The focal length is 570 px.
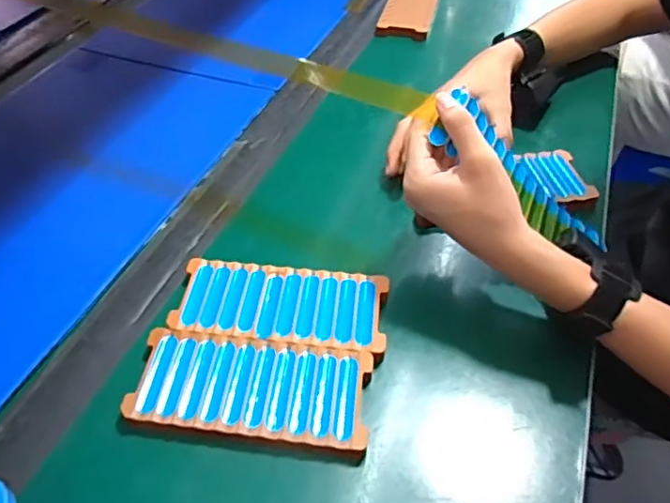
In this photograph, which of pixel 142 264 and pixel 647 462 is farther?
pixel 647 462

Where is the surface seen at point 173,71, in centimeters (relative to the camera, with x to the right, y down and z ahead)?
(-23.2, -25.6, 76.7)

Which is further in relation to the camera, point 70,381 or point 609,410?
point 609,410

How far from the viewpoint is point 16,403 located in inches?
17.25

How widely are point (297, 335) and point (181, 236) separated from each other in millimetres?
165

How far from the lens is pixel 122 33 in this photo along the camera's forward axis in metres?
0.84

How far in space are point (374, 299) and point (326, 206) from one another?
12.8cm

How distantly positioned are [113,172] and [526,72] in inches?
19.60

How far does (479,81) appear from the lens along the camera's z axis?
568 mm

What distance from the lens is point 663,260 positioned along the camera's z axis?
668 mm

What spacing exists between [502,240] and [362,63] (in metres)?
0.41

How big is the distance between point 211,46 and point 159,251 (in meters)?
0.42

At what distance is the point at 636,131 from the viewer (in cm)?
104.0

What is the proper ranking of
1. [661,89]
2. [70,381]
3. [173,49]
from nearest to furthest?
1. [70,381]
2. [173,49]
3. [661,89]

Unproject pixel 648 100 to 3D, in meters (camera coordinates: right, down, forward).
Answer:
(0.535, -0.261, 0.985)

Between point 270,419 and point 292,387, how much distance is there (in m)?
0.03

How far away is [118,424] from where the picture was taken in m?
0.42

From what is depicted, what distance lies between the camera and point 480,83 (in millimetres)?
568

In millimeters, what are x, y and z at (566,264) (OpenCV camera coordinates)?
(162, 7, 417)

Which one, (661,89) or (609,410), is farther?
(661,89)

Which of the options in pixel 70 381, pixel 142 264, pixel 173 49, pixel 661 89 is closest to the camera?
pixel 70 381

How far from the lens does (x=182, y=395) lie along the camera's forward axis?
0.42 m

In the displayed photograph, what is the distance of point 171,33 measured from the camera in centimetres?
85.2
